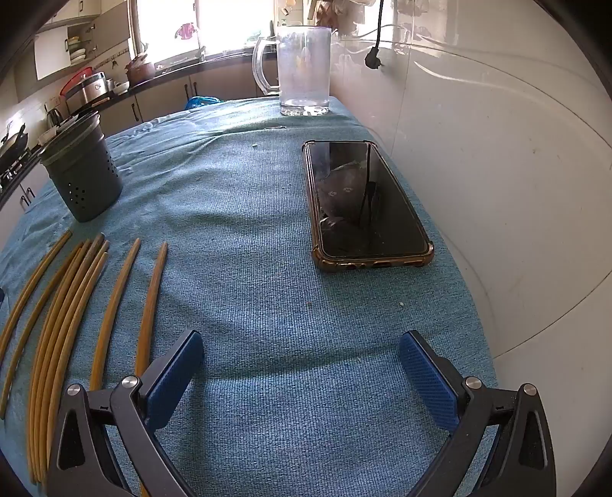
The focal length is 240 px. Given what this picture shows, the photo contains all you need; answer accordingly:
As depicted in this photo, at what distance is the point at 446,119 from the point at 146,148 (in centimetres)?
45.2

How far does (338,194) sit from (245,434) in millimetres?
165

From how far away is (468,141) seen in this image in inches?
8.80

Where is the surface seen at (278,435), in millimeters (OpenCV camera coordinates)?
(-10, 77, 85)

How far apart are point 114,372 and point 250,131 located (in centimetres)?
29.2

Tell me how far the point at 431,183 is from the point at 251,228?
330 millimetres

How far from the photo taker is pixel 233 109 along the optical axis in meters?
0.343

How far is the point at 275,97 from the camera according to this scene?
374 mm

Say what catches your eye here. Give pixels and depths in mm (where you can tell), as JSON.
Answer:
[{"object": "dark perforated holder", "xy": [82, 176]}, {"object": "clear pitcher", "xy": [302, 69]}, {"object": "phone", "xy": [363, 203], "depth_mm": 164}, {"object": "blue cloth", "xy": [268, 306], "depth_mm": 126}]

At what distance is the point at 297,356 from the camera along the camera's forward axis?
109 mm

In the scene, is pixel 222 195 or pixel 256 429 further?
pixel 222 195

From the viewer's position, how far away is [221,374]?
10.2 centimetres

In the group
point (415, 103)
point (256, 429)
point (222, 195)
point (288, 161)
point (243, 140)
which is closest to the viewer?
point (256, 429)

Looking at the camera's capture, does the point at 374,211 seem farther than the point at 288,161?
No

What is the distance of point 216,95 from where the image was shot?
3.277 ft

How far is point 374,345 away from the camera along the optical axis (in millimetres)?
111

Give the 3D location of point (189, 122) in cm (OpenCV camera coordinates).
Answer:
(-19.4, -24.5, 31.8)

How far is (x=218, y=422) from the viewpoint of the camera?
0.087m
